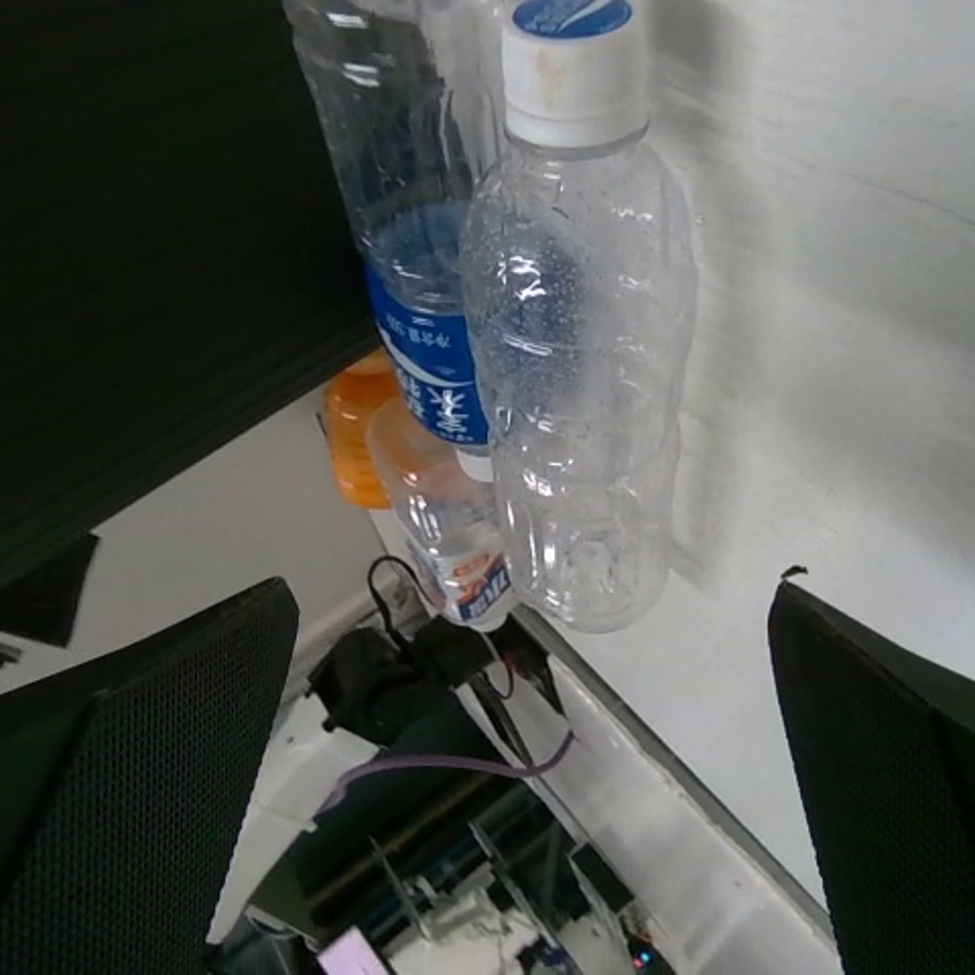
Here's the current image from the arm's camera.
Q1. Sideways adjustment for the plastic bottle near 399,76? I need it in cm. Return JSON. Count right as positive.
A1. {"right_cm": -3.7}

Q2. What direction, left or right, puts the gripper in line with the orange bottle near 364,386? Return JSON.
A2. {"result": "left"}

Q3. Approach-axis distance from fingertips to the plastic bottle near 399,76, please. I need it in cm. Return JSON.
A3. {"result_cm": 12.8}

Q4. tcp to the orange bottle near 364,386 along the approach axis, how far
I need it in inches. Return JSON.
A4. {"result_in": 10.0}

